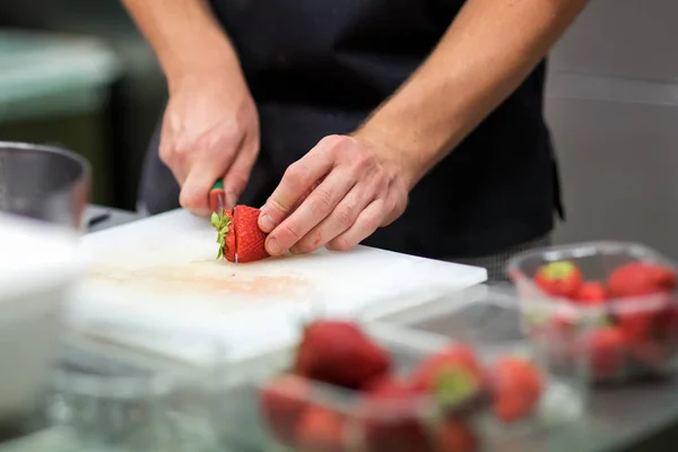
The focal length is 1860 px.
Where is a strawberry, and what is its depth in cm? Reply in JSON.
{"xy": [340, 355], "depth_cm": 84.6}
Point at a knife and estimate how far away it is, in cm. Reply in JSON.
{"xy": [218, 201], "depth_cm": 130.4}
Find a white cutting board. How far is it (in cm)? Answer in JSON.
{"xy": [249, 292], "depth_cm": 113.3}
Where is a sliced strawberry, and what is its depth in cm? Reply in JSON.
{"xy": [249, 235], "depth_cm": 120.0}
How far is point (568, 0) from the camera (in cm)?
127.0
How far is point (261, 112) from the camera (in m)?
1.40
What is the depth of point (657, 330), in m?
0.90
